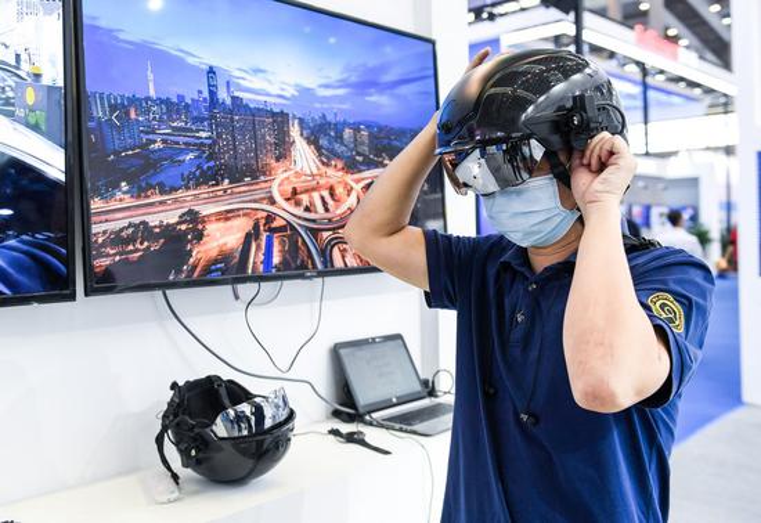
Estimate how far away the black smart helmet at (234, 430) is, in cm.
159.3
